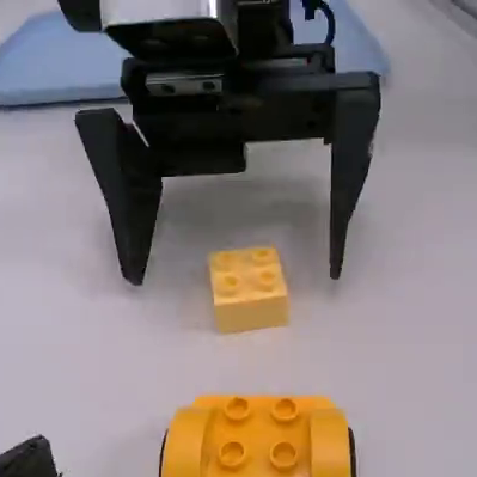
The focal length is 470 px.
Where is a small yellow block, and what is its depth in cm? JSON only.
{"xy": [249, 286], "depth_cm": 20.8}
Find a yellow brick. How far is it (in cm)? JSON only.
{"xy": [269, 457], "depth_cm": 14.3}
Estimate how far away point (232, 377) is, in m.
0.20
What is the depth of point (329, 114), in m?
0.22
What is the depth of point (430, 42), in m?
0.51
